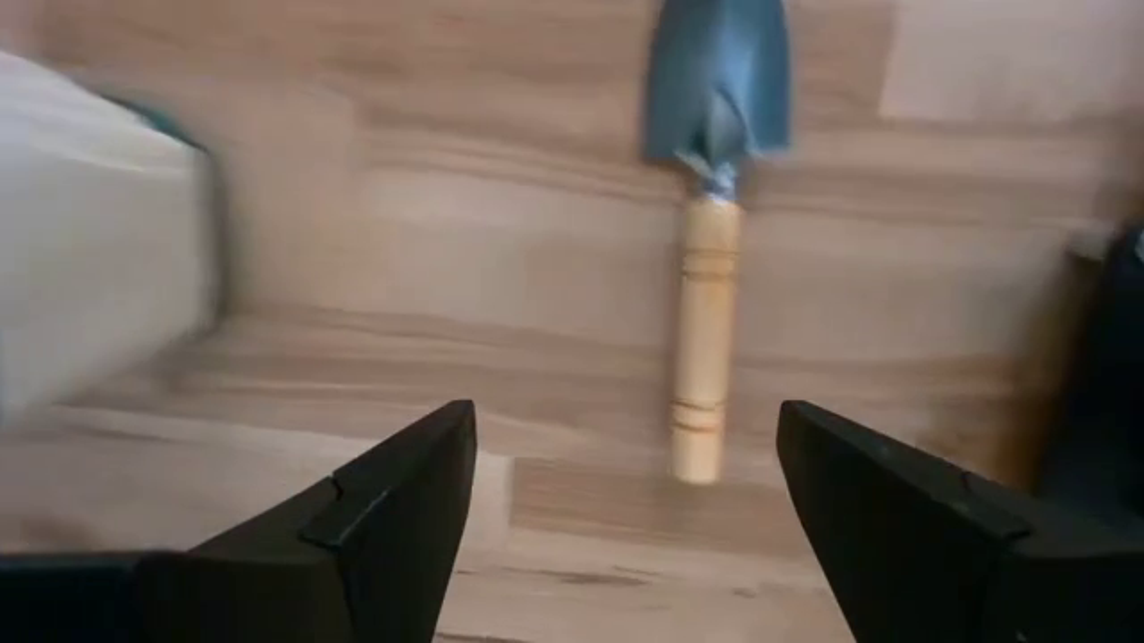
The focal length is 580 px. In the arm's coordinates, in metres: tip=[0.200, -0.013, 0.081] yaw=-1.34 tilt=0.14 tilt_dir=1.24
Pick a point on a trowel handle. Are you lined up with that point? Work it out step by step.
Trowel handle: at (708, 275)
Where the gripper would land: (645, 298)
Gap right in the image ≈ 0.021 m
Gap up in the image ≈ 0.010 m
Image right, in the arm's axes = (cos(yaw), sin(yaw)) = (cos(-1.34), sin(-1.34)) = (0.229, -0.973)
Image up, in the arm's axes = (-sin(yaw), cos(yaw)) = (0.973, 0.229)
Move = gap right · image right + gap up · image up = 0.021 · (0.229, -0.973) + 0.010 · (0.973, 0.229) = (0.015, -0.018) m
New position = tip + move = (0.200, -0.013) + (0.015, -0.018) = (0.215, -0.031) m
Distance to move = √(0.015² + (-0.018)²) = 0.023 m
Lined up (within 0.02 m)? 0.023 ≥ 0.02, so no
